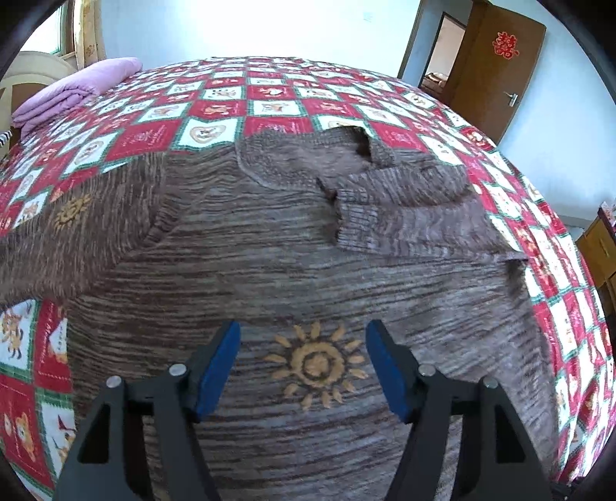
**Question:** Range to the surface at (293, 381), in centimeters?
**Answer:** About 11.2 cm.

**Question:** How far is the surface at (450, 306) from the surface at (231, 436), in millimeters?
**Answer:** Around 163 mm, point to point.

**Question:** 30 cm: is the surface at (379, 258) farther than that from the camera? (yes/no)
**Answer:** no

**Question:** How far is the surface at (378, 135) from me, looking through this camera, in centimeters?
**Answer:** Roughly 28.8 cm.

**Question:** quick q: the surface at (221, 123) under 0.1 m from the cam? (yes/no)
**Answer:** no

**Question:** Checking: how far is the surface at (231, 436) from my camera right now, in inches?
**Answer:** The depth is 3.5 in.

